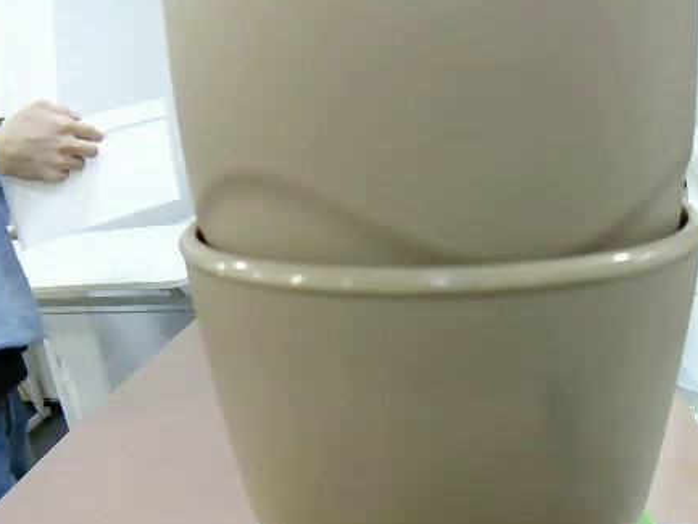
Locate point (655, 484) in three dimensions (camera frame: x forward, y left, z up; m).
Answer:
(0.378, -0.231, -0.166)

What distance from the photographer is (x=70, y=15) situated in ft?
5.975

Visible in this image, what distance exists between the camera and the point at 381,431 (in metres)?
0.065

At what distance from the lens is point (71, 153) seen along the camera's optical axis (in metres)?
0.584

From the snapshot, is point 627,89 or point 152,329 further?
point 152,329

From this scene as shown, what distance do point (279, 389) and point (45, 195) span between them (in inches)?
24.59

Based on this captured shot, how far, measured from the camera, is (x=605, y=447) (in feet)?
0.222

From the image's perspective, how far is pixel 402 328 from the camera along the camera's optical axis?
6.0 cm

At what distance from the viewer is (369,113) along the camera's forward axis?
0.182 feet

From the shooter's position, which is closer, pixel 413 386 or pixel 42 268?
pixel 413 386

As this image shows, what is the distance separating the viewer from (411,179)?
0.187ft

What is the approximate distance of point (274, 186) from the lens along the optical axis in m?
0.062

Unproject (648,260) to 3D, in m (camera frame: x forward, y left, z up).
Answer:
(0.059, -0.033, 0.001)

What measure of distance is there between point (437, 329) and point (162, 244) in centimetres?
152.1

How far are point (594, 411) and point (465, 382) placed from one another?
1.8 centimetres

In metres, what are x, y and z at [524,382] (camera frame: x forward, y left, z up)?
(0.061, -0.019, -0.013)

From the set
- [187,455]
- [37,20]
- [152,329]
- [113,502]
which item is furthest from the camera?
[152,329]

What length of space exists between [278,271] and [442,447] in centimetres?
2.8

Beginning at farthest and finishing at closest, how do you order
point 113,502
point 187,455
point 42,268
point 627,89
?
point 42,268, point 187,455, point 113,502, point 627,89

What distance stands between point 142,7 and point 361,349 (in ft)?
8.715

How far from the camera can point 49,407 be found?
2.472 metres

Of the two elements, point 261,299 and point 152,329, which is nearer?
point 261,299

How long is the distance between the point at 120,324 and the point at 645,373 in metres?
2.323
